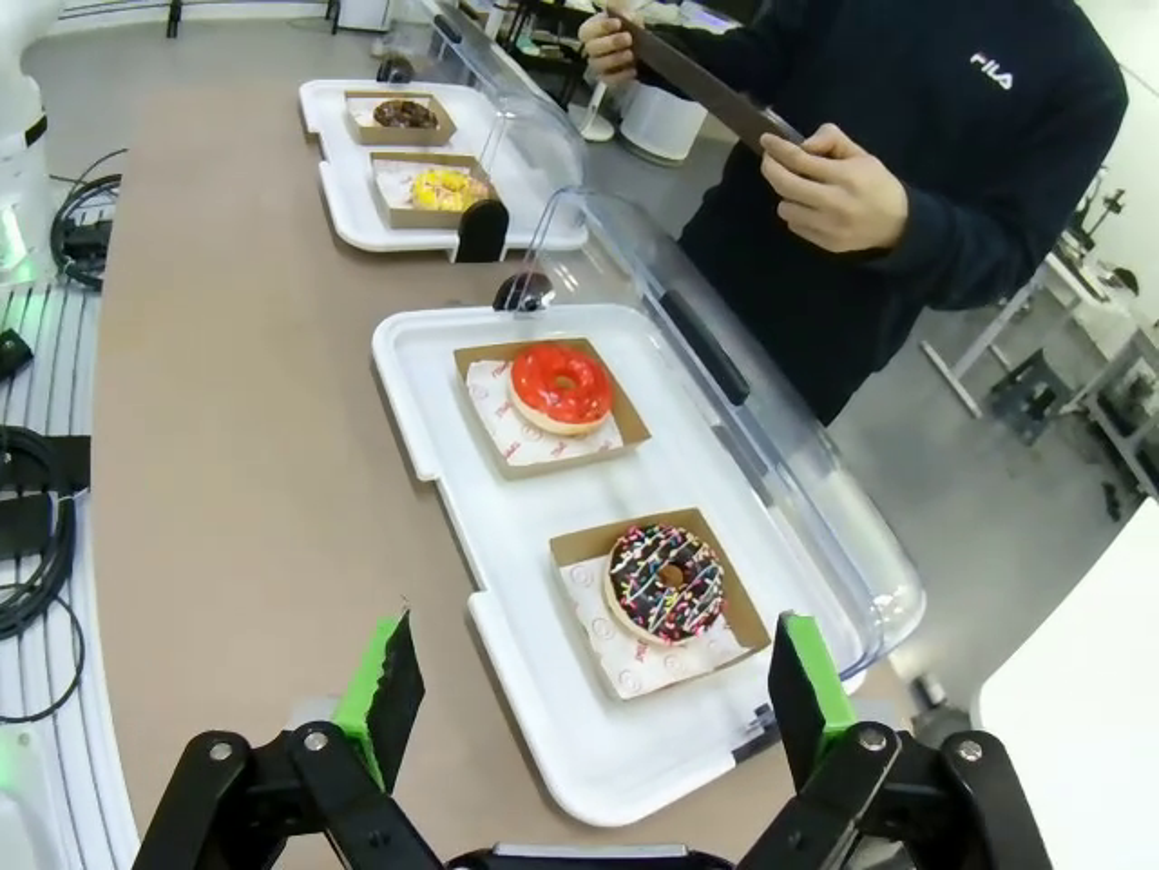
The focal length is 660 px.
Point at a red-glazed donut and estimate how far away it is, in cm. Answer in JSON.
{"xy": [562, 388], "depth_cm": 57.0}
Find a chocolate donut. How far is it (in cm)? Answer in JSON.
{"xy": [665, 575], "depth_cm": 48.3}
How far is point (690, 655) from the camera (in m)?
0.47
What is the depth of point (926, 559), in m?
2.09
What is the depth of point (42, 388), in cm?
56.7
